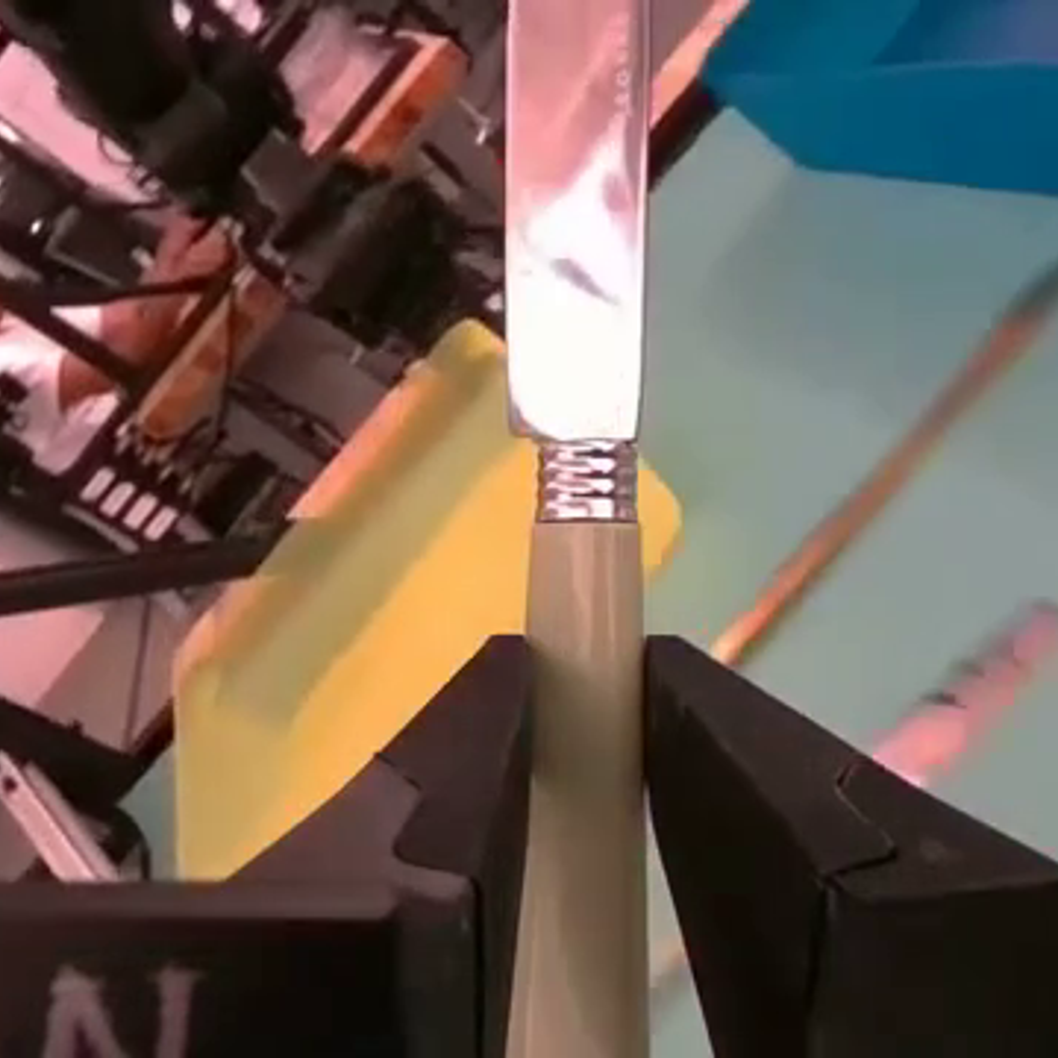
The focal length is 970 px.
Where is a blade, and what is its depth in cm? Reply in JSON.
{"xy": [574, 92], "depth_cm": 9.7}
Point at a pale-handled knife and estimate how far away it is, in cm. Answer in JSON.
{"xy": [574, 298], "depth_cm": 9.8}
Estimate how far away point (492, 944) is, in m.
0.064
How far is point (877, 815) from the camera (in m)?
0.067
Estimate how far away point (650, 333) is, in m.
0.491
